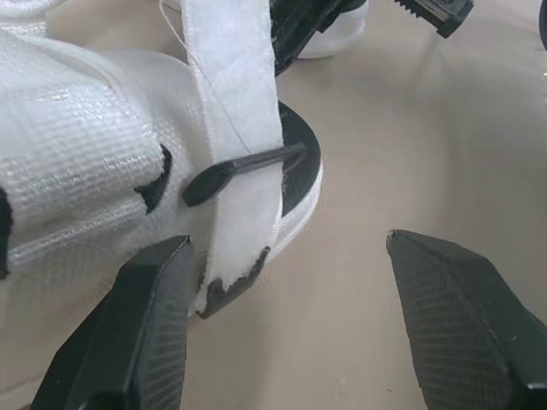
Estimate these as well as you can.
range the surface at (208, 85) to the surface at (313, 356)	9.0 cm
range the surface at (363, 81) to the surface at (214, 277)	17.8 cm
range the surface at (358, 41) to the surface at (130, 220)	22.8 cm
